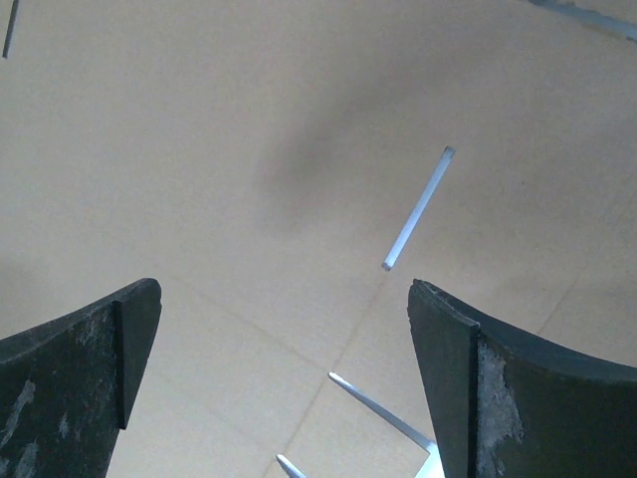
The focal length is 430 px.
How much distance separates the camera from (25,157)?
250mm

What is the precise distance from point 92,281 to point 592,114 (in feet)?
0.86

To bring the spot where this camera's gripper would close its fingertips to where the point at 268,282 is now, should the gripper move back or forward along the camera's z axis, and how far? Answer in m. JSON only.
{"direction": "forward", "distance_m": 0.068}

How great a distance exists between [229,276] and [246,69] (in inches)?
4.06

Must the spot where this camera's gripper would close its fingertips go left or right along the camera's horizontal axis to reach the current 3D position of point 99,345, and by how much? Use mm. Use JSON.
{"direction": "left", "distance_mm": 41}

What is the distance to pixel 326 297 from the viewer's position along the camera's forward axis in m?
0.21

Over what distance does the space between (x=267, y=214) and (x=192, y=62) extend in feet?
0.28

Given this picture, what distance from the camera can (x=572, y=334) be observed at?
0.18 m

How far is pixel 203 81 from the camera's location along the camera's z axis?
213mm

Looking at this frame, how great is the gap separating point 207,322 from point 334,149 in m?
0.11

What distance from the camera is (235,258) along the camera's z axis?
0.22m

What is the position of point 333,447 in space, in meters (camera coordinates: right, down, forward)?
(0.007, 0.106, 0.219)

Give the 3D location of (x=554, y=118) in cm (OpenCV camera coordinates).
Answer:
(9.3, -4.8, 17.4)

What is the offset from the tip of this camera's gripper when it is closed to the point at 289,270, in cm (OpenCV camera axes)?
(-0.2, -0.3, 6.4)

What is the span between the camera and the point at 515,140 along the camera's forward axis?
0.18m

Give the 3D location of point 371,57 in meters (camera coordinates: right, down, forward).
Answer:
(0.023, -0.080, 0.190)

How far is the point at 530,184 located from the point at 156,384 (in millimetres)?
219

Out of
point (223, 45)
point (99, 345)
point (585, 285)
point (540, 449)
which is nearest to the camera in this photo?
point (540, 449)

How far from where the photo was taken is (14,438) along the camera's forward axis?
2.83 inches

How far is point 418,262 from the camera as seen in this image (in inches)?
7.71

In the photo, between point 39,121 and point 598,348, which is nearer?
point 598,348

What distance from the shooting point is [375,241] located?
0.655ft

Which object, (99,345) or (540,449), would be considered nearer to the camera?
(540,449)

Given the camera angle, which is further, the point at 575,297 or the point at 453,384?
the point at 575,297

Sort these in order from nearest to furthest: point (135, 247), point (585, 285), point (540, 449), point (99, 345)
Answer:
point (540, 449), point (99, 345), point (585, 285), point (135, 247)

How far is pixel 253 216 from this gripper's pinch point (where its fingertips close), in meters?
0.07
